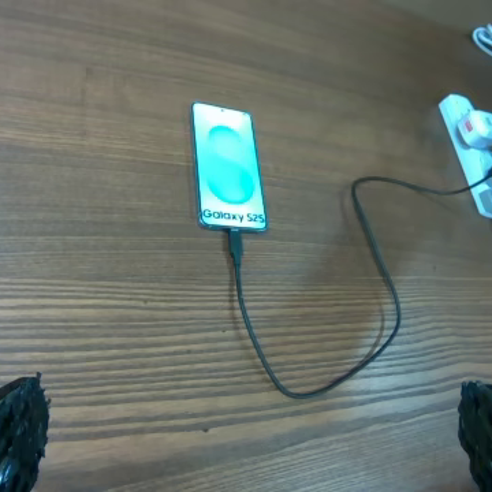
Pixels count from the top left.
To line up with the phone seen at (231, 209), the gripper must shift left.
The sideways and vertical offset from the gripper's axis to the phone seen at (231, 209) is 0.029 m to the left and 0.084 m down.
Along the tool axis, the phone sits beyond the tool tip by 0.330 m.
